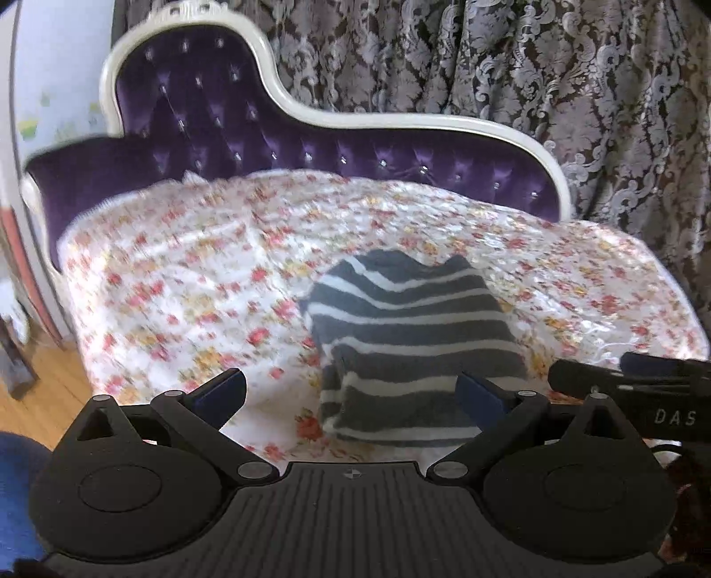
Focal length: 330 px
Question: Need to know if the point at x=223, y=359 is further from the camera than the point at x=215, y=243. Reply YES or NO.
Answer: NO

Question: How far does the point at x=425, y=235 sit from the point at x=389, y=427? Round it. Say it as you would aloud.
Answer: thirty-seven centimetres

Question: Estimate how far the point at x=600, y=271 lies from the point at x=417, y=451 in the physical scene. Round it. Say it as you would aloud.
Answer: fifty-one centimetres

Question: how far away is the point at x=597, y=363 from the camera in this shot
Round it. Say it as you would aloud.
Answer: twenty-nine centimetres

